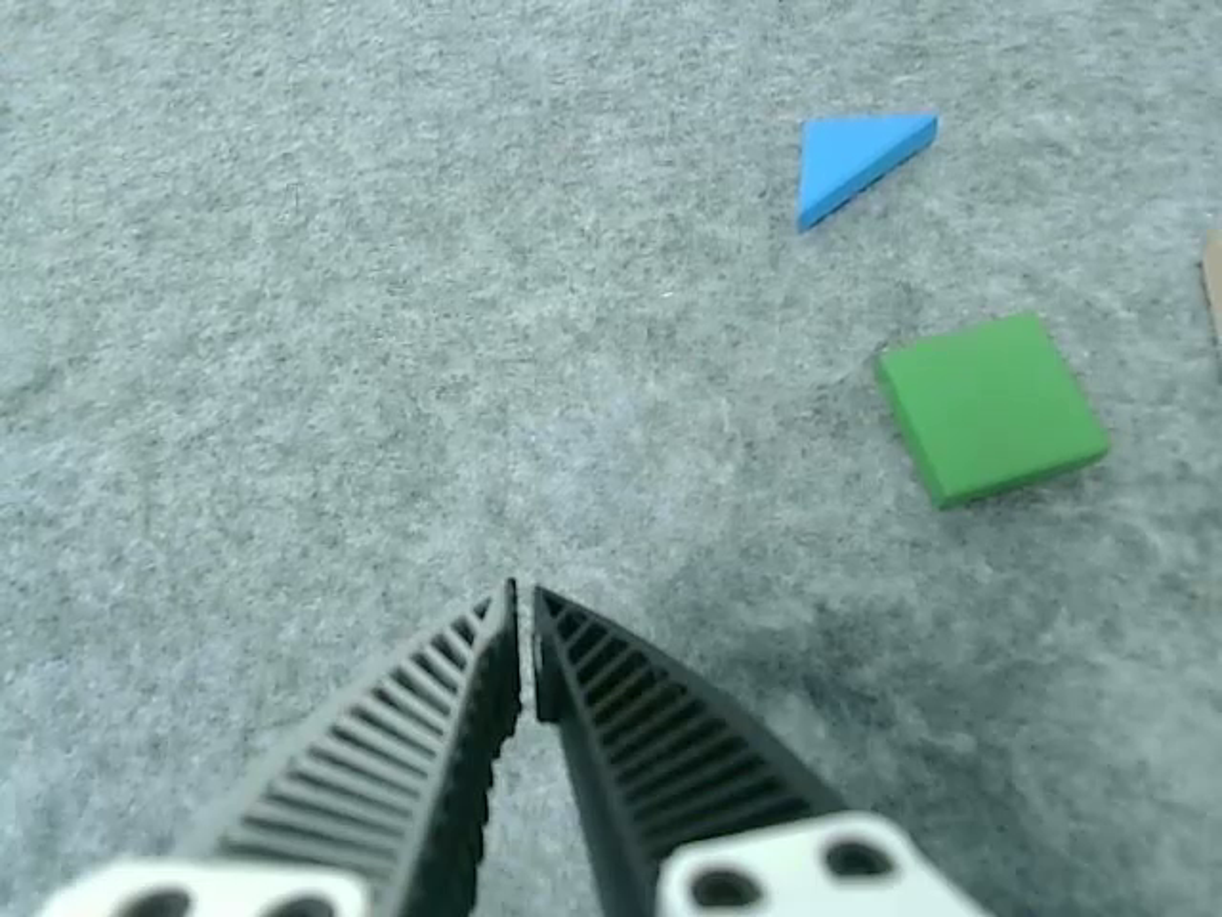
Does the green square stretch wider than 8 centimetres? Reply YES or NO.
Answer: NO.
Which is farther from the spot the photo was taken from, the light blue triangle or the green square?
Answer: The more distant is the light blue triangle.
